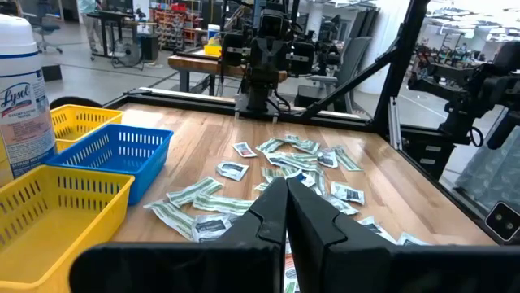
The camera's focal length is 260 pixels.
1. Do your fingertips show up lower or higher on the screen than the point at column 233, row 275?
higher
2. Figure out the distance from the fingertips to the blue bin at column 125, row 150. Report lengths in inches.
16.7
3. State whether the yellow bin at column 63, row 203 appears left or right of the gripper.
left
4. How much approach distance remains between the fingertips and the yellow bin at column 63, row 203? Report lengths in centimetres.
18.1
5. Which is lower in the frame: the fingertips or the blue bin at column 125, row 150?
the fingertips
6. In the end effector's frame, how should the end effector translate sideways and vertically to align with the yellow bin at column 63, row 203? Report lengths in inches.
10.0 left and 4.6 down
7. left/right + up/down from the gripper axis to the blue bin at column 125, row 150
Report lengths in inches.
9.8 left and 4.0 down
